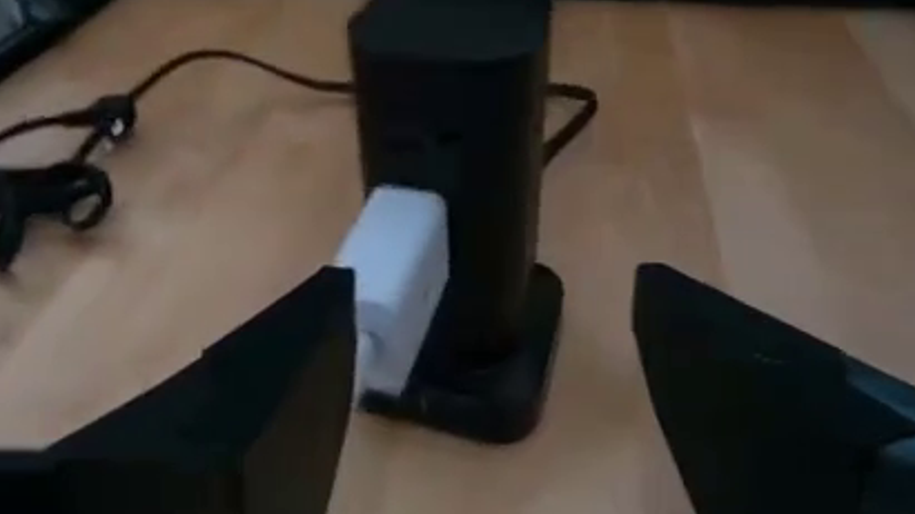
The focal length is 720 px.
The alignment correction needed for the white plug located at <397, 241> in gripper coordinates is 18 mm to the left and 32 mm down.
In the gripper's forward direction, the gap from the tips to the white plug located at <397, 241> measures 86 mm.
